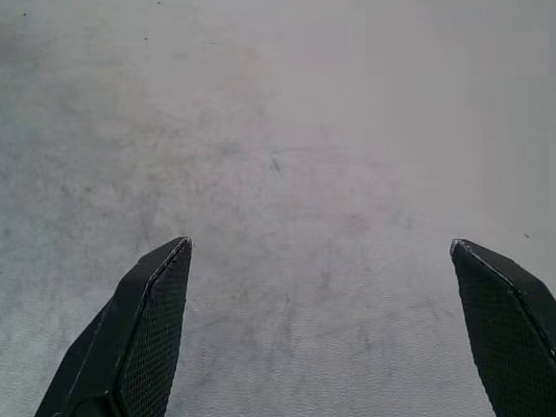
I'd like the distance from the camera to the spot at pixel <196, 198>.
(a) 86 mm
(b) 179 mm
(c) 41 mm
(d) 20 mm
b
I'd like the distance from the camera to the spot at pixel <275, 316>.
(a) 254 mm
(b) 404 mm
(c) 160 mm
c
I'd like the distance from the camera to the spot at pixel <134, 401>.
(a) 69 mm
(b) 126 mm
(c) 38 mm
a
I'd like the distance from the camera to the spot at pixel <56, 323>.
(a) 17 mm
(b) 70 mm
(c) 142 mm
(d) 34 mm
c
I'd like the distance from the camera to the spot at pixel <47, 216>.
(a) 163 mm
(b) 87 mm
a
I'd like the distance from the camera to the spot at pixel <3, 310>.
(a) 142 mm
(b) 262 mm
a
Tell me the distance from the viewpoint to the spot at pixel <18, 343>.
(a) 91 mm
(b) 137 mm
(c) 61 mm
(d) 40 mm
b
